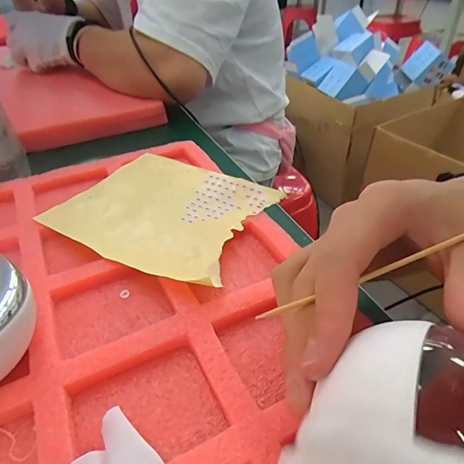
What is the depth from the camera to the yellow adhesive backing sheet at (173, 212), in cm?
28.5
